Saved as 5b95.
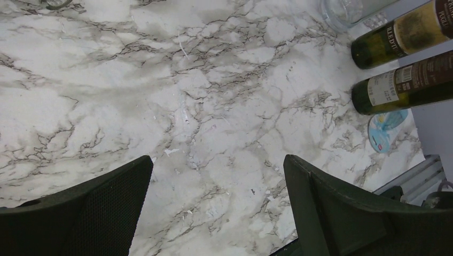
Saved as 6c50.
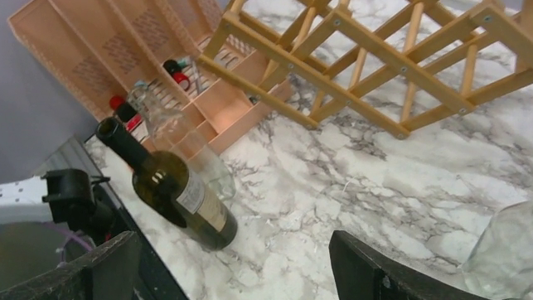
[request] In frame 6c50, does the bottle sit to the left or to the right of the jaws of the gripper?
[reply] Left.
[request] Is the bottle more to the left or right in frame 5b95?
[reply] Right.
